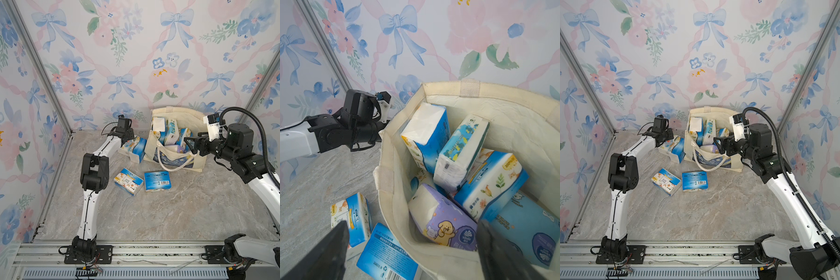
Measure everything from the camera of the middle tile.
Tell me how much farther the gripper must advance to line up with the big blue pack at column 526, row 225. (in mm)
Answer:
Around 135 mm
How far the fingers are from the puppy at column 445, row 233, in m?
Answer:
Around 0.160 m
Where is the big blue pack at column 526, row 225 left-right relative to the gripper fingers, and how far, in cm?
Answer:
Right: 20.7 cm
